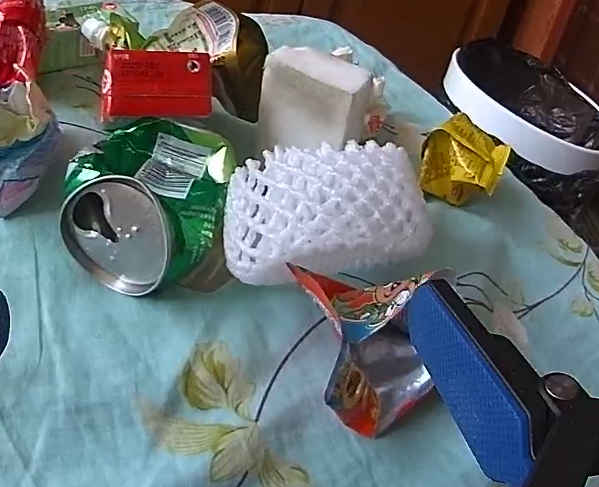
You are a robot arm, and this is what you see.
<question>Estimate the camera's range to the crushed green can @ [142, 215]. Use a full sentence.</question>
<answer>Along the camera's viewing axis, the crushed green can @ [142, 215] is 178 millimeters out.</answer>
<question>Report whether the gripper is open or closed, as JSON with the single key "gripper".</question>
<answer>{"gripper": "open"}</answer>
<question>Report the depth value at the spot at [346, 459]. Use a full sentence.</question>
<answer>The scene depth at the spot at [346, 459] is 172 millimeters.</answer>
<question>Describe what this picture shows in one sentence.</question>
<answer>A blue-padded gripper finger reaches over a floral light-blue cloth strewn with a crushed green can, white foam netting, wrappers and other packaging, with a black-lined bin at the right.</answer>
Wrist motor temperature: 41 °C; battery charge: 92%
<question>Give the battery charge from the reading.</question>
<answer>92%</answer>
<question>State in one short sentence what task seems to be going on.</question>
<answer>Litter seems to be getting picked up off a table, perhaps to go in a bin.</answer>
